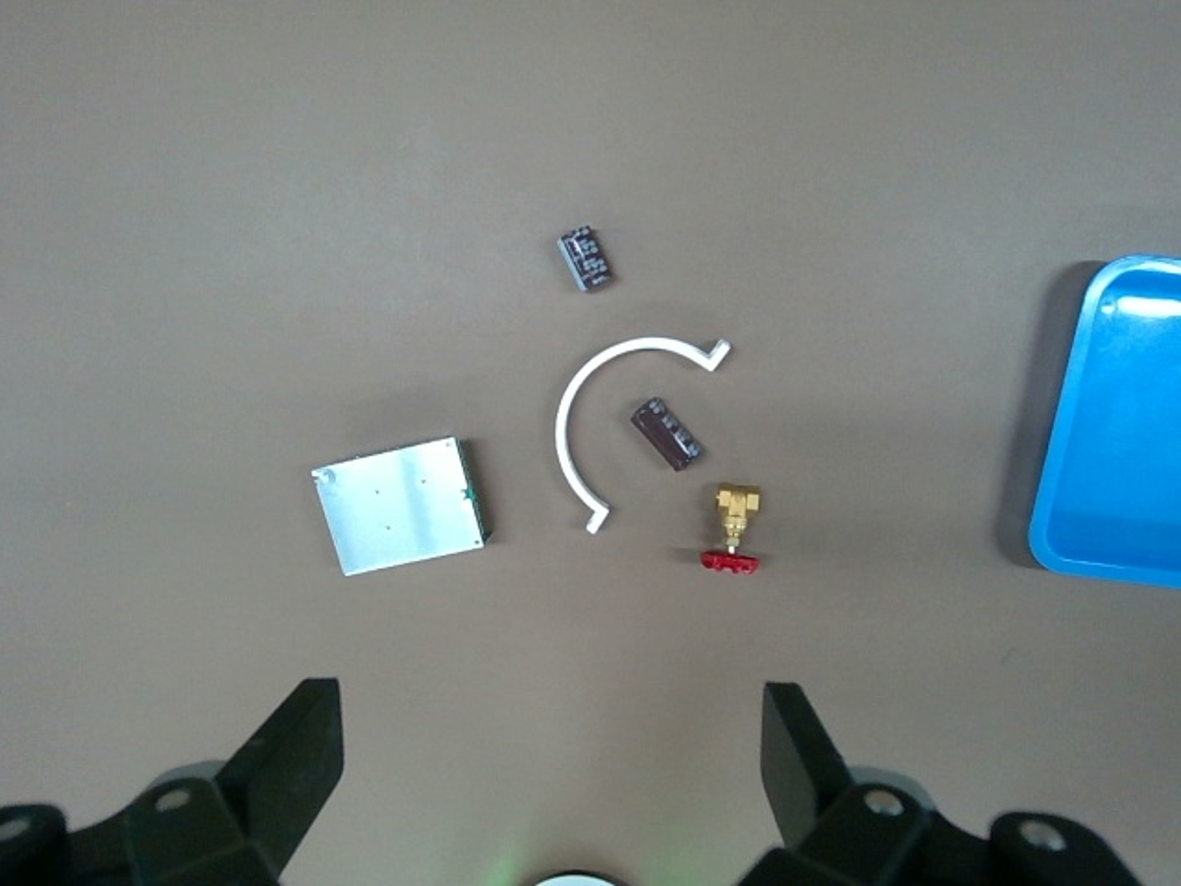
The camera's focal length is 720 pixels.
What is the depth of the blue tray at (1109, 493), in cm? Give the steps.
True size ≈ 25.5 cm
Edge pixels: (1105, 268), (1105, 576)
Size in the image = 576 - 268 = 308 px
Distance from the camera = focal length · true size / size in the image = 720 · 25.5 / 308 = 59.6 cm
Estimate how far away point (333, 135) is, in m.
0.595
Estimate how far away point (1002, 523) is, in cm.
62.7
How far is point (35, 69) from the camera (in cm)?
59.6
